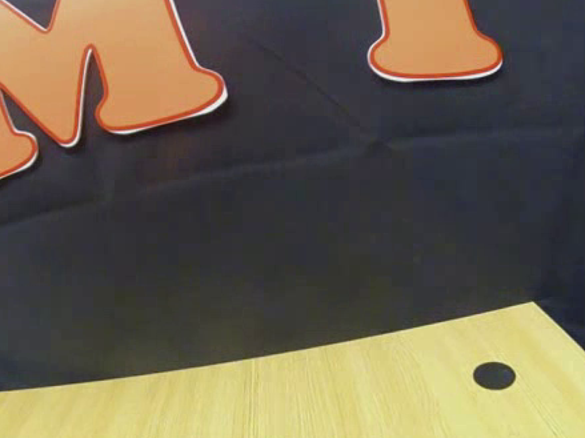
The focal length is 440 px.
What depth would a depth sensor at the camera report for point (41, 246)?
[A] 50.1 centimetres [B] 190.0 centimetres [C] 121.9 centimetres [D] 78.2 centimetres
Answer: A
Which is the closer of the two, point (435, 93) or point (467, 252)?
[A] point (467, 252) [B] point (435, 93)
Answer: B
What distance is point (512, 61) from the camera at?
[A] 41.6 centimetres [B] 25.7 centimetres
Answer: A
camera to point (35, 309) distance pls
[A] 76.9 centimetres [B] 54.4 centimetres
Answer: B
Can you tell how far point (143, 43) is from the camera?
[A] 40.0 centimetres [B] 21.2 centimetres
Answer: A
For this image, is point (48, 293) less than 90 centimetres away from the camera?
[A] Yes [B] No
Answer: A
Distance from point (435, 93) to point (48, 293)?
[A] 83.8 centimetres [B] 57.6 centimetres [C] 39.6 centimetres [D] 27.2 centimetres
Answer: B
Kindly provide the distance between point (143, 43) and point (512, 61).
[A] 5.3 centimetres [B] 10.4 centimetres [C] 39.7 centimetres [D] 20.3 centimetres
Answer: C
